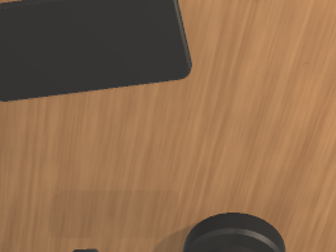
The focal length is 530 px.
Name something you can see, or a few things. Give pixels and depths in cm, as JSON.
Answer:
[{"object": "phone", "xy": [79, 41], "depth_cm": 39.4}]

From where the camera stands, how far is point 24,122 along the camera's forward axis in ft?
1.47

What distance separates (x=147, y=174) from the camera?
45.7cm

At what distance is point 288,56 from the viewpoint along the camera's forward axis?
0.38m

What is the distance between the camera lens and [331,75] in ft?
1.25
